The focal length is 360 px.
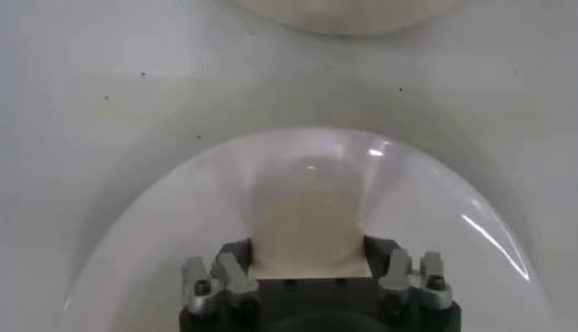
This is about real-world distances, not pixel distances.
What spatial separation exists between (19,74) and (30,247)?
12.1 centimetres

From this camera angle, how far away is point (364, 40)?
0.28 m

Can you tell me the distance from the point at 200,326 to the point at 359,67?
21.1 cm

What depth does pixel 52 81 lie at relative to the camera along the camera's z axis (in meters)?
0.26

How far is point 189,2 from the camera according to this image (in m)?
0.27

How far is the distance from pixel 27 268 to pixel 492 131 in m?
0.35

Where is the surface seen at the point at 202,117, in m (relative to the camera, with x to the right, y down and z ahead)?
(-0.062, -0.035, 0.261)

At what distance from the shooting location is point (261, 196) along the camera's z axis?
245 millimetres

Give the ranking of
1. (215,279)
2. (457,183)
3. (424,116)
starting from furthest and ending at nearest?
(424,116)
(457,183)
(215,279)

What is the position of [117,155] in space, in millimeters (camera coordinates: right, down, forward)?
(-120, -7, 254)

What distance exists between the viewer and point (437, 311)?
0.14 meters

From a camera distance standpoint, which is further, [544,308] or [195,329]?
[544,308]

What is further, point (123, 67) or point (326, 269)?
point (123, 67)

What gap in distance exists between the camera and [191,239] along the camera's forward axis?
239mm

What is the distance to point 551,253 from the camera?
0.26 meters

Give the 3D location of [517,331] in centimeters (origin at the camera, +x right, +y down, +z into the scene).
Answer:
(16.0, 11.6, 24.1)

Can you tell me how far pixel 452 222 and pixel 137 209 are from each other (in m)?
0.21

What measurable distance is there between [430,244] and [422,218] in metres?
0.02

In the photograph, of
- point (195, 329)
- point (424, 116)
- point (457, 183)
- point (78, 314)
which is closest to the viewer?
point (195, 329)

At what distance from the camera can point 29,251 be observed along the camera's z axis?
243 millimetres

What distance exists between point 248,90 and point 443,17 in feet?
0.55

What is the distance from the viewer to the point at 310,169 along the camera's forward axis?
9.66 inches

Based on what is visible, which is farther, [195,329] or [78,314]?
[78,314]
